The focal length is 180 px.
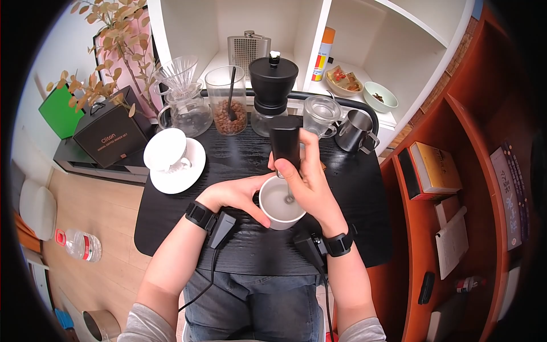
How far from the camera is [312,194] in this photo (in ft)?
0.719

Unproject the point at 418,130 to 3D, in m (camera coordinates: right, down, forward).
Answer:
(0.461, -0.139, 0.423)

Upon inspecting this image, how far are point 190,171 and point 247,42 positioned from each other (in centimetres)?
36.7

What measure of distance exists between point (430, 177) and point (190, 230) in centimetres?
63.5

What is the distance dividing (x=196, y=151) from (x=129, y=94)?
0.606 meters

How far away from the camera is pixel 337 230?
0.235 metres

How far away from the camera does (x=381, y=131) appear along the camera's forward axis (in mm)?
522

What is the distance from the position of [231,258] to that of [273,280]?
0.558 feet

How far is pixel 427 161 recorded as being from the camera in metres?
0.412

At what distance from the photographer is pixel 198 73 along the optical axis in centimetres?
48.0

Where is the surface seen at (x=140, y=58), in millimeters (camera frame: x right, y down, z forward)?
(-530, -442, 405)

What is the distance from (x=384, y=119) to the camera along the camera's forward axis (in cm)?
48.9

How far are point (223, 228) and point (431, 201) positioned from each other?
692mm

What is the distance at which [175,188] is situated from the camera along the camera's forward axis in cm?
32.7

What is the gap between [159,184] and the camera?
0.323 m

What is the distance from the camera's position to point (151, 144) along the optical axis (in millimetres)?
293

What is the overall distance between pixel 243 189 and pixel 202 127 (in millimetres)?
245

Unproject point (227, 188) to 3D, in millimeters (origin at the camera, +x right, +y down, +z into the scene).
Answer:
(-82, 25, 279)
